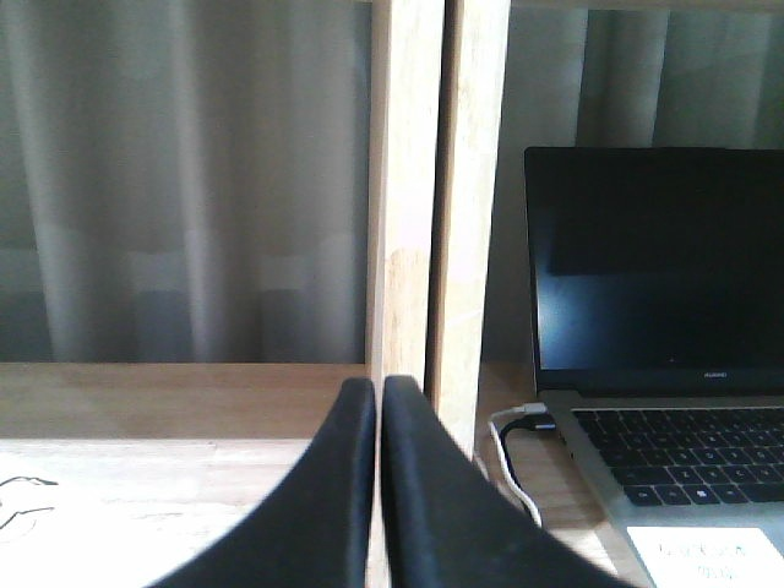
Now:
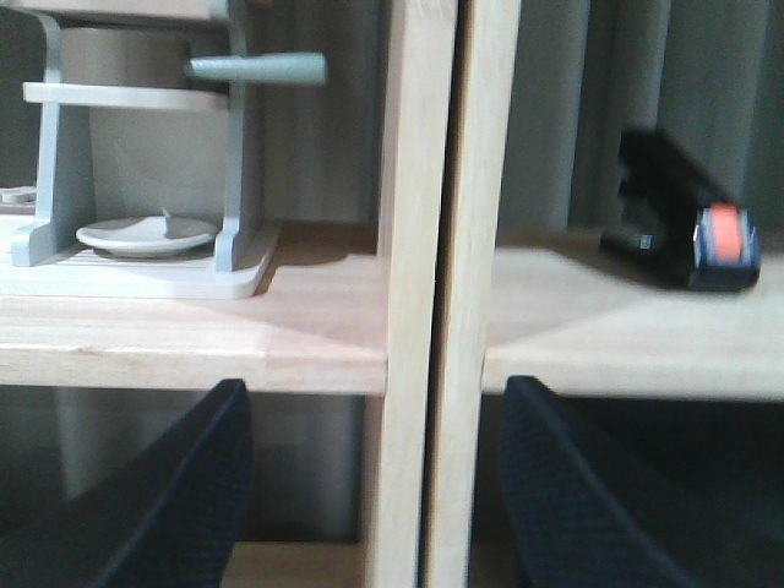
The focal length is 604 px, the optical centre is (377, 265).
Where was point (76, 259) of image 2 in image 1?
out of view
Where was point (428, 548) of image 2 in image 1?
[446, 184]
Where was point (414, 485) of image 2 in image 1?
[430, 79]
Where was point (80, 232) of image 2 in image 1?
out of view
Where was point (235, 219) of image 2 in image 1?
out of view
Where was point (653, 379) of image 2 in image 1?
out of view
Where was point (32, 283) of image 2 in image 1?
out of view
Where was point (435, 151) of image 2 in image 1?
out of view
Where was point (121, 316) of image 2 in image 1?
out of view
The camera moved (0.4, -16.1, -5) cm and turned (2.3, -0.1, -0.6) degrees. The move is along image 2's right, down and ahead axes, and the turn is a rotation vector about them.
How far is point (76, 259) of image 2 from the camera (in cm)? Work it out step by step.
In image 1: out of view, so can't triangulate
Depth ~ 38.4 cm
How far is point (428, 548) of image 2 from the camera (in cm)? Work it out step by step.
In image 1: (446, 184)
Lens distortion: small
With the camera's turn undone = (446, 184) rotated by (-2.3, 0.1, 0.6) degrees = (447, 209)
Shift in y = 209 - 548 = -339 px
Pixels from centre = 209 - 265 = -56 px
Depth = (focal length * move down - pixels from centre * move ahead) / shift = (604 * (-16.1) - (-56) * (-5)) / (-339) = (-9724.4 - 280) / (-339) = -10004.4 / (-339) = 29.5 cm
